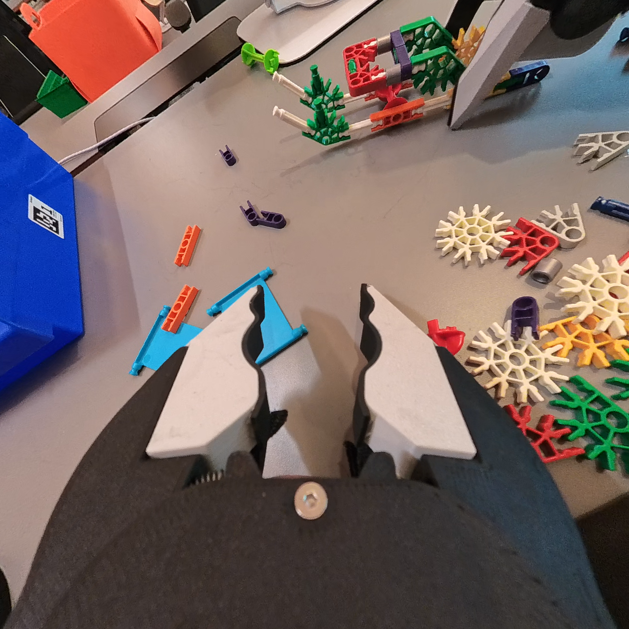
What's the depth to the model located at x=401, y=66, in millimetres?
167 millimeters
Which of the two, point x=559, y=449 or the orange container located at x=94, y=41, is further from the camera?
the orange container located at x=94, y=41
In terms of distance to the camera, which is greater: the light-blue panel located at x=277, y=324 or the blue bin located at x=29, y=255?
the blue bin
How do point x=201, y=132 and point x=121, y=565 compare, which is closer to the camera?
point x=121, y=565
